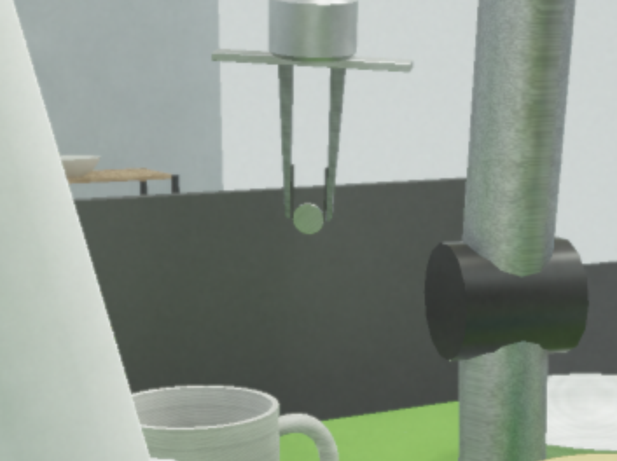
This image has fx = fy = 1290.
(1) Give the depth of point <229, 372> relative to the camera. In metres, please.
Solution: The camera is 1.027 m from point <229, 372>.
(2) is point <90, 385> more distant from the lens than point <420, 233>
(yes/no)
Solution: No.
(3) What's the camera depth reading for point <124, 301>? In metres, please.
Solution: The depth is 0.982 m.
